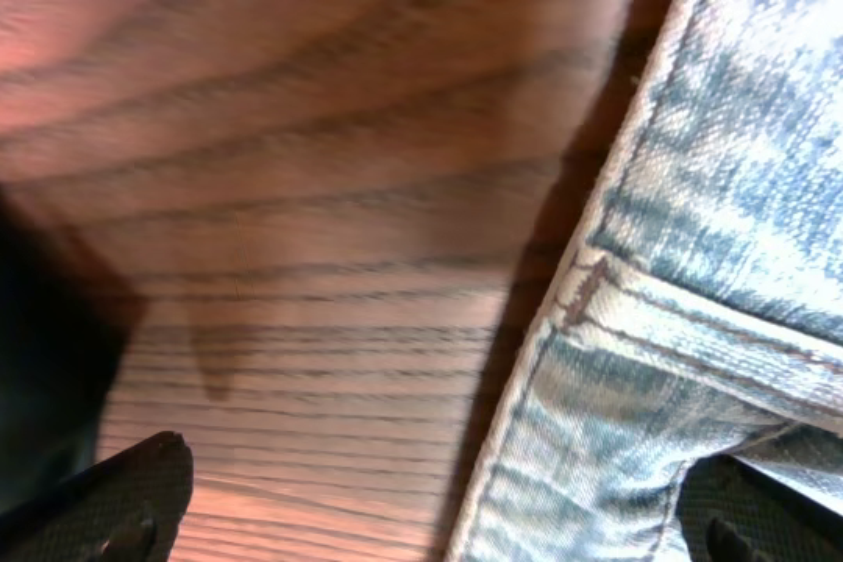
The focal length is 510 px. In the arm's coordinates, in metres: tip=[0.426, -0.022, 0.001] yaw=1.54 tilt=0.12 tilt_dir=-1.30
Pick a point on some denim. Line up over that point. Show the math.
Denim: pixel (731, 336)
Going straight down, the gripper lands at: (437, 424)
Error right in the picture ≈ 0.048 m
Error up in the picture ≈ 0.029 m
Picture right, in the arm's axes = (cos(yaw), sin(yaw)) = (cos(1.54), sin(1.54)) = (0.031, 1.000)
Picture up, in the arm's axes = (-sin(yaw), cos(yaw)) = (-1.000, 0.031)
Move = error right * picture right + error up * picture up = 0.048 * (0.031, 1.000) + 0.029 * (-1.000, 0.031) = (-0.028, 0.049) m
Target = tip + move = (0.426, -0.022) + (-0.028, 0.049) = (0.398, 0.027) m
Length of the move = sqrt((-0.028)^2 + 0.049^2) = 0.056 m
Lined up before the move (within 0.02 m)? 0.056 >= 0.02, so no
